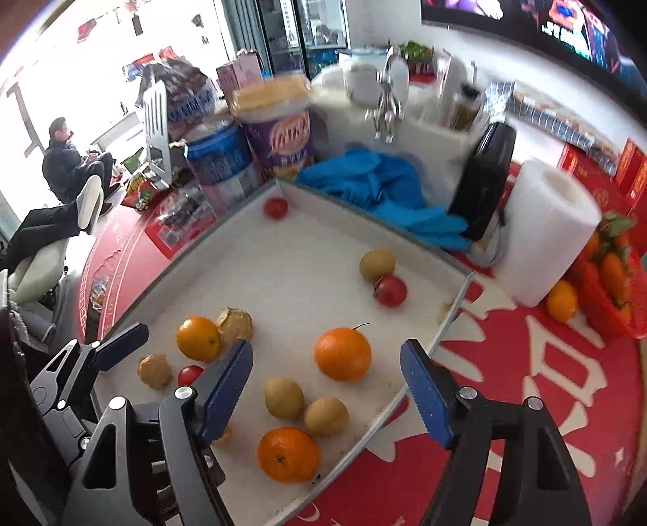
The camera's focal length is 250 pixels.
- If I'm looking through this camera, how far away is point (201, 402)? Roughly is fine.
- about 7 centimeters
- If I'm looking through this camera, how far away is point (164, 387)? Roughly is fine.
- about 16 centimeters
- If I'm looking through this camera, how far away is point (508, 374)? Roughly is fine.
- about 14 centimeters
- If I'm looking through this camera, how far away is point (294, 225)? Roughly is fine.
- about 24 centimeters
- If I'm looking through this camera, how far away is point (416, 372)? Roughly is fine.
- about 9 centimeters
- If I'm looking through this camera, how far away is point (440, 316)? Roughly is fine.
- about 17 centimeters
